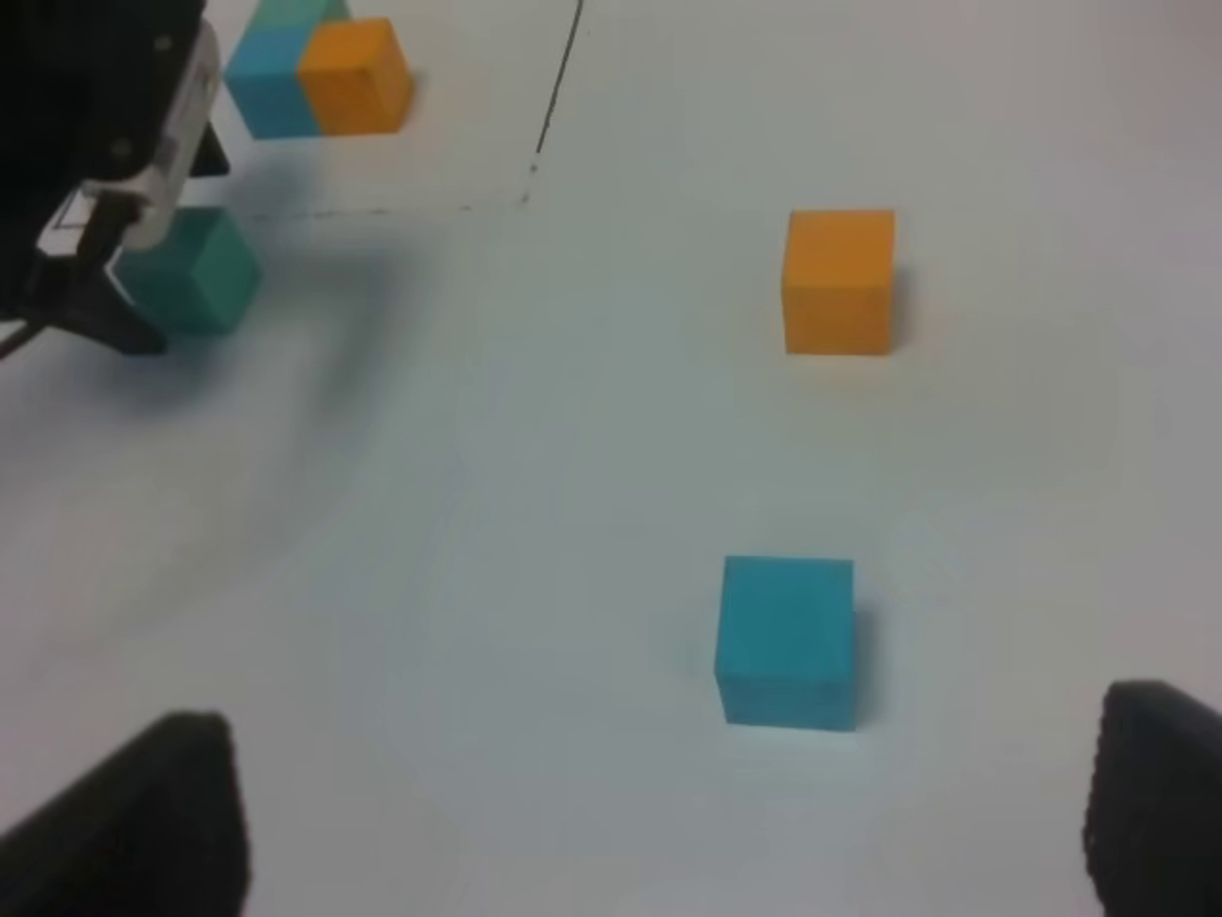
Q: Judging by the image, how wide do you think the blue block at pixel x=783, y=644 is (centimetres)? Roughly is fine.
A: 4 centimetres
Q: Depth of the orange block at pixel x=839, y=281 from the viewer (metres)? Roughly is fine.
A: 0.43 metres
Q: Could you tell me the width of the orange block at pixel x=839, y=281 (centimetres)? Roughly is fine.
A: 4 centimetres
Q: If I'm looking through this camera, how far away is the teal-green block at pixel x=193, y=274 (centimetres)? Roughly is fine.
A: 51 centimetres
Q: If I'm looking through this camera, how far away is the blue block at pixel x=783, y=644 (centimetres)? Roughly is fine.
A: 35 centimetres
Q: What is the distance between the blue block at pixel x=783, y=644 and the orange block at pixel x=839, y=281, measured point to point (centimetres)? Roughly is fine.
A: 15 centimetres
